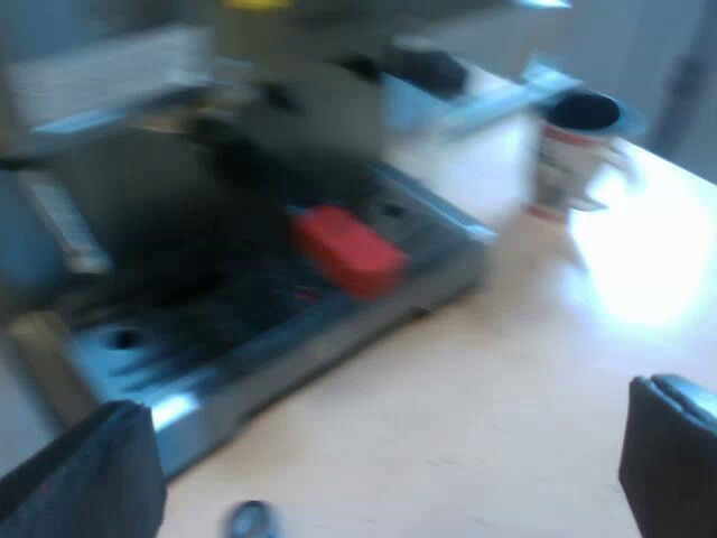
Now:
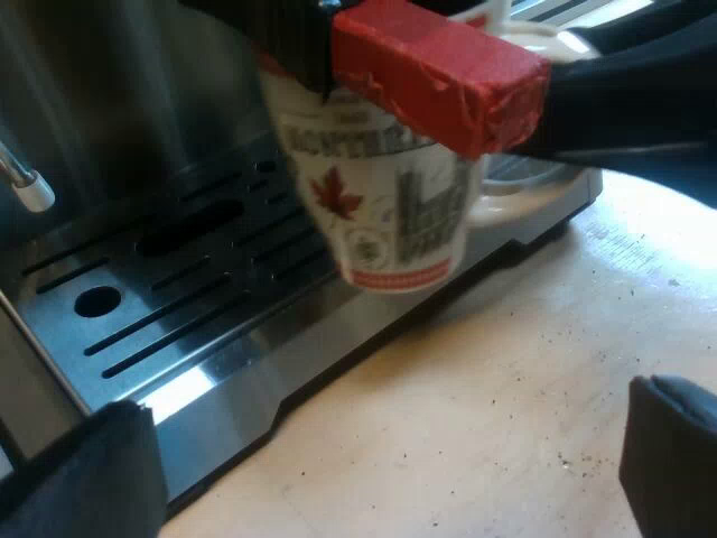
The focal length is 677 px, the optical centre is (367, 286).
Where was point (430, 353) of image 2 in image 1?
[351, 385]
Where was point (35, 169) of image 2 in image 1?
[81, 242]
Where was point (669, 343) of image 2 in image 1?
[515, 386]
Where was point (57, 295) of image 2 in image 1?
[94, 332]
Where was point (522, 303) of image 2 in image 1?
[420, 351]
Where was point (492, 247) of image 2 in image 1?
[401, 311]
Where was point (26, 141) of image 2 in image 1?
[76, 223]
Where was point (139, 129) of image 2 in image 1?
[154, 213]
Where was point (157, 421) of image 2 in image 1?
[163, 423]
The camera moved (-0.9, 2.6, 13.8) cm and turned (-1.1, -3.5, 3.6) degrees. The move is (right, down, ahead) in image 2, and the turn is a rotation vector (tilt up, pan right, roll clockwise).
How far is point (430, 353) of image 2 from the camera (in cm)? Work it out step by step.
Same point in image 1: (351, 385)
Lens distortion: small
Without the rotation = (351, 385) rotated by (1.1, 3.5, -3.6) degrees = (398, 371)
Shift in x = 398 - 430 = -32 px
Pixels from centre = 398 - 367 = 31 px
Depth = (focal length * move right - pixels from centre * move ahead) / shift = (677 * (-0.9) - 31 * 13.8) / (-32) = (-609.3 - 427.8) / (-32) = -1037.1 / (-32) = 32.4 cm
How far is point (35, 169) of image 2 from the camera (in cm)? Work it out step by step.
Same point in image 1: (81, 242)
Lens distortion: small
Without the rotation = (81, 242) rotated by (1.1, 3.5, -3.6) degrees = (126, 246)
Shift in x = 126 - 35 = 91 px
Pixels from centre = 126 - 367 = -241 px
Depth = (focal length * move right - pixels from centre * move ahead) / shift = (677 * (-0.9) - (-241) * 13.8) / 91 = (-609.3 - (-3325.8)) / 91 = 2716.5 / 91 = 29.9 cm
